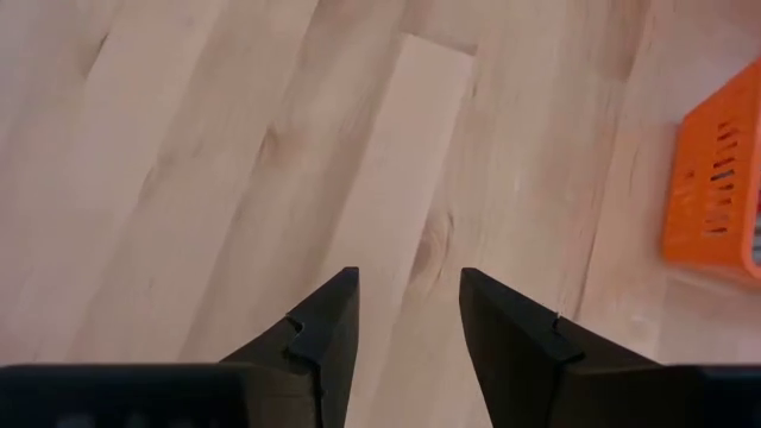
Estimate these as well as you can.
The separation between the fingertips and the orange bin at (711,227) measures 15.9 cm.
